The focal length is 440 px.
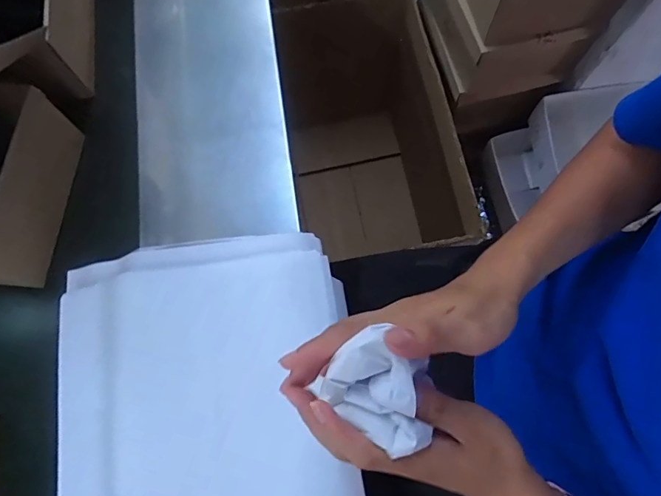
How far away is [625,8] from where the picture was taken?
0.788 m

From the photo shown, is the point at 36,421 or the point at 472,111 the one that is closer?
the point at 36,421

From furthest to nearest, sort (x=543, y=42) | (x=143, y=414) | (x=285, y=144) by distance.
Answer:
(x=543, y=42)
(x=285, y=144)
(x=143, y=414)

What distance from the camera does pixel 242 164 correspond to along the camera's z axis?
663mm

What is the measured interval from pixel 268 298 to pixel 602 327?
1.232 feet

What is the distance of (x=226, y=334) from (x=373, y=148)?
1.084 metres

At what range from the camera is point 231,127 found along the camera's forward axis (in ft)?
2.197

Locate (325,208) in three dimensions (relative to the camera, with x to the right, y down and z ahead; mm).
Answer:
(-16, -128, 1425)

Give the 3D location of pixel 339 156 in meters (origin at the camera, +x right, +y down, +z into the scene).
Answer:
(0.032, -0.315, 1.501)

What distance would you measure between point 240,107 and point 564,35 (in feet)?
2.130

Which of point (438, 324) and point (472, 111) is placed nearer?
point (438, 324)

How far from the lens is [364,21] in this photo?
1.126 m

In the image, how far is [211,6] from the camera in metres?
0.755

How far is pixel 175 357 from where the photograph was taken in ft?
1.785

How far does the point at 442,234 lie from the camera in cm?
119.4

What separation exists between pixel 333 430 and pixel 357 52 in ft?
3.731

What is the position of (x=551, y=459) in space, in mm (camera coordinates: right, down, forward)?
(215, 205, 422)

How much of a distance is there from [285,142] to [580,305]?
1.464 ft

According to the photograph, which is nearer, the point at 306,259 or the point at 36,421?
the point at 306,259

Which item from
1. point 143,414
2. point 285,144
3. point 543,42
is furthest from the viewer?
point 543,42

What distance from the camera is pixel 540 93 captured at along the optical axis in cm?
100.4

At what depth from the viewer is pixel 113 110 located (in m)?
0.710

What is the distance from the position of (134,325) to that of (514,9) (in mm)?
787
